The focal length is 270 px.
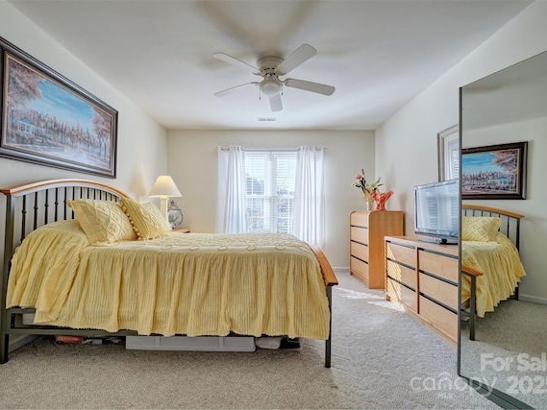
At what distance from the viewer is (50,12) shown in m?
1.91

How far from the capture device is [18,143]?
1940mm

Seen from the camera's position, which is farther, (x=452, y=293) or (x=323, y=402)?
(x=452, y=293)

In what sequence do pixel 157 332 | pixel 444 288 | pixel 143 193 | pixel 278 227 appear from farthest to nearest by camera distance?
pixel 278 227, pixel 143 193, pixel 444 288, pixel 157 332

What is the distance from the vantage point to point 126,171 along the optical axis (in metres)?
3.44

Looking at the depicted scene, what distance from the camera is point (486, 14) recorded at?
6.21ft

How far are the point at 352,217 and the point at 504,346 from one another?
298 cm

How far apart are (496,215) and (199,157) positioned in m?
4.18

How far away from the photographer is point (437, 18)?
1.94 metres

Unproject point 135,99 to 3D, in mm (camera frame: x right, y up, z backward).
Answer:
(-1783, 1361, -3442)

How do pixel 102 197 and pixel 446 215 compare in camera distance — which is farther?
pixel 102 197

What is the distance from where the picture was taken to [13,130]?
1.90 meters

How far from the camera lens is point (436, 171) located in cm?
295

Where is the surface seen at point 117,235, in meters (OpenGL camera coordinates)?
(-1.31, -0.26, -2.24)

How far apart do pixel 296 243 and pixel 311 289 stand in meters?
0.56

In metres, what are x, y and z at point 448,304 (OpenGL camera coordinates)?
(1.39, -0.80, -2.14)

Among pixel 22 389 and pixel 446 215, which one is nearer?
pixel 22 389

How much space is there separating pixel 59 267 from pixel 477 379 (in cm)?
273

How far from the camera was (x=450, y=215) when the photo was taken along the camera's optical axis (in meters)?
2.43

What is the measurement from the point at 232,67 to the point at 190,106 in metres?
1.24

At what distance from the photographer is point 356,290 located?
11.7 ft

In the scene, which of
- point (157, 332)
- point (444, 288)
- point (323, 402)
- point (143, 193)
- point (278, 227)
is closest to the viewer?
point (323, 402)

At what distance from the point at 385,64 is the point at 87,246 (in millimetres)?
2993
